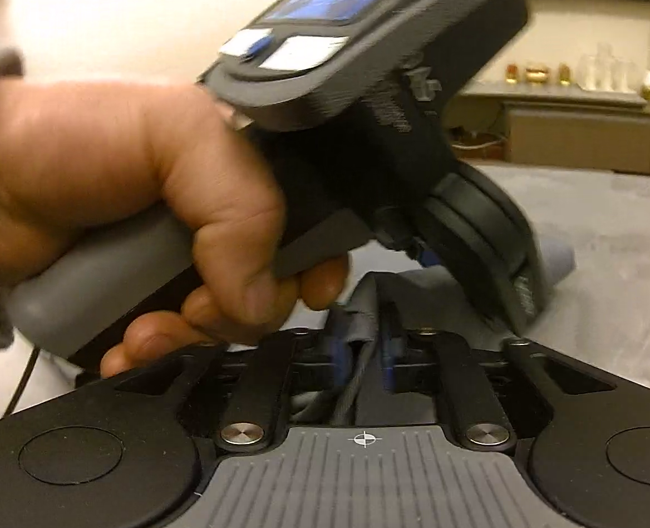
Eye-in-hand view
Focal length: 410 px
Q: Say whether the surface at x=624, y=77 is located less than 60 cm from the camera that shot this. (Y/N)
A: N
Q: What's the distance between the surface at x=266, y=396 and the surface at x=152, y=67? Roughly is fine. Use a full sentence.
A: The surface at x=266, y=396 and the surface at x=152, y=67 are 272 cm apart.
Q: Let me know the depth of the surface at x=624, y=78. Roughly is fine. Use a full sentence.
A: The distance between the lens and the surface at x=624, y=78 is 129 cm.
